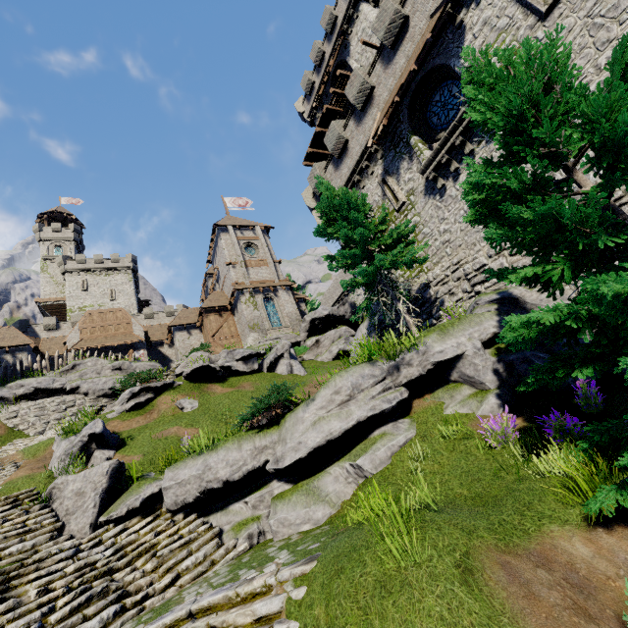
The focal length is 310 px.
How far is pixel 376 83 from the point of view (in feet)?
55.0

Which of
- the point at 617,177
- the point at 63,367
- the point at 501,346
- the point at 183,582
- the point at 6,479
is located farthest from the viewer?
the point at 63,367

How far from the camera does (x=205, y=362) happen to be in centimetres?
1836

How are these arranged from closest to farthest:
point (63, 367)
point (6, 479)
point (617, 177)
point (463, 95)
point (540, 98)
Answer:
point (617, 177) → point (540, 98) → point (6, 479) → point (463, 95) → point (63, 367)

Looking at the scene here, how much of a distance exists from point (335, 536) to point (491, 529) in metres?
2.66

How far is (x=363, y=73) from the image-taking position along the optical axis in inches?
675

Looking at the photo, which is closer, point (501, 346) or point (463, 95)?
point (501, 346)

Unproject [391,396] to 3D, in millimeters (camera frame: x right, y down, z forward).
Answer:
(1937, 2085, 7895)

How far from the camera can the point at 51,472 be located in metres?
10.8

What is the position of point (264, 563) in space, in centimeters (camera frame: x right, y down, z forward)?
(-87, 438, 551)

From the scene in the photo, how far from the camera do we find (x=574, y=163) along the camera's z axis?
4.49 meters

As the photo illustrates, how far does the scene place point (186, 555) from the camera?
23.4ft

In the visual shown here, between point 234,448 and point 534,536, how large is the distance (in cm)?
686

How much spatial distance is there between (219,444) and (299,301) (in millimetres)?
30420

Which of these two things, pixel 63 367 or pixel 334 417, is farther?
pixel 63 367

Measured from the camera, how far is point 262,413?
28.5ft

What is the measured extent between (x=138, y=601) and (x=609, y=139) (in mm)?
10117

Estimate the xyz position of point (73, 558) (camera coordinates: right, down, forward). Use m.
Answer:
(-5.45, 5.53, 7.10)

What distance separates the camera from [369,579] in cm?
337

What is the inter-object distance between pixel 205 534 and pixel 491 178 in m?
9.66

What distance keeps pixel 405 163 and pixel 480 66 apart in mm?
11374

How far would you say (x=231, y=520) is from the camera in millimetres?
8188

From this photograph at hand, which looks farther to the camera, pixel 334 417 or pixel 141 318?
pixel 141 318
